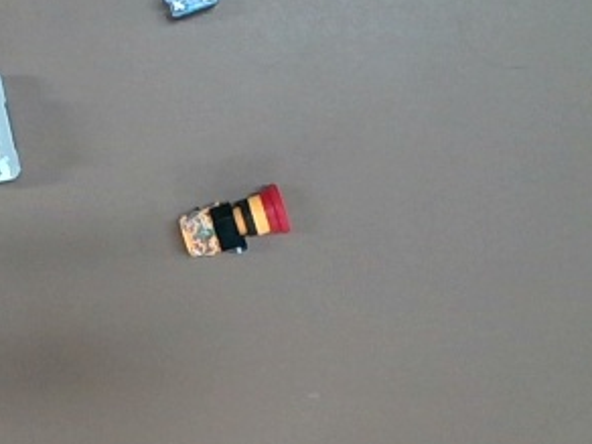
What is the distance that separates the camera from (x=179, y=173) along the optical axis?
58.6 cm

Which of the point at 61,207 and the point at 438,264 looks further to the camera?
the point at 438,264

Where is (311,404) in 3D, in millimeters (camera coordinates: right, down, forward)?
(11, 145, 629)

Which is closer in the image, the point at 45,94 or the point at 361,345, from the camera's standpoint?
the point at 45,94

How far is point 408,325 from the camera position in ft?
2.071

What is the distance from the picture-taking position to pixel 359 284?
2.036 ft

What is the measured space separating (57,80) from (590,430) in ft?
1.647

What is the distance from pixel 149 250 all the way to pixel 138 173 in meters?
0.059

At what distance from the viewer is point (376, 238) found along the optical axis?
617mm

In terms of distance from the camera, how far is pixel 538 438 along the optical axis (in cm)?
66.2

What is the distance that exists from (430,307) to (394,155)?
12.2 cm

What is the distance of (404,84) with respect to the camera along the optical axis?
60.3cm

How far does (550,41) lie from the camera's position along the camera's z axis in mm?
615

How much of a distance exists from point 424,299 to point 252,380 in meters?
0.148

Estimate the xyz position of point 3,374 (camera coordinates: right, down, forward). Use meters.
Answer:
(-0.230, 0.120, 0.587)

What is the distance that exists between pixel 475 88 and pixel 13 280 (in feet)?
1.233

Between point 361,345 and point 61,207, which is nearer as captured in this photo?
point 61,207

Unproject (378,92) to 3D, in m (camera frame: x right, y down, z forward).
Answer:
(0.058, -0.095, 0.601)

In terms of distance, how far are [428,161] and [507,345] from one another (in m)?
0.160

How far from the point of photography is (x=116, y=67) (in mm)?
568

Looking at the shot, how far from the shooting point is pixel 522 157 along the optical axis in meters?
0.625
